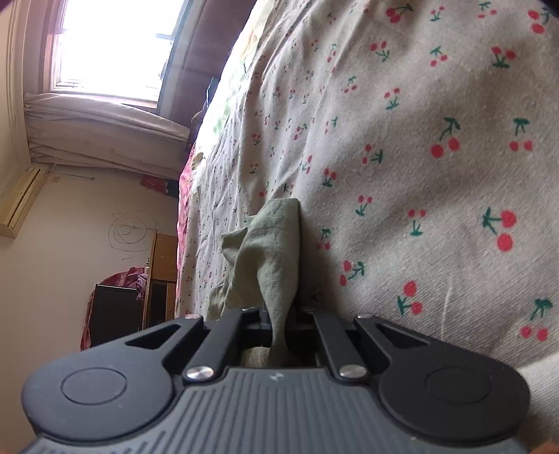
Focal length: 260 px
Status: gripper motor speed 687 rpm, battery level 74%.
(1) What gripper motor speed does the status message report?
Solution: 687 rpm
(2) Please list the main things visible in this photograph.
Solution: Patterned sheet, window, curtain, wall, black gripper
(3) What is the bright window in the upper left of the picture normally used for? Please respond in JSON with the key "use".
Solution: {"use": "letting in daylight and fresh air"}
(4) How far does pixel [159, 163] sit from the cherry-print sheet seen at [436, 157]?
Solution: about 2.50 m
(5) Looking at this photo, is the cherry-print sheet seen at [436, 157] farther from the camera than pixel [106, 67]? Answer yes or no.
Solution: no
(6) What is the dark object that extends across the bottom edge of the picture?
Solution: It is the black gripper that belongs to the camera's own device.
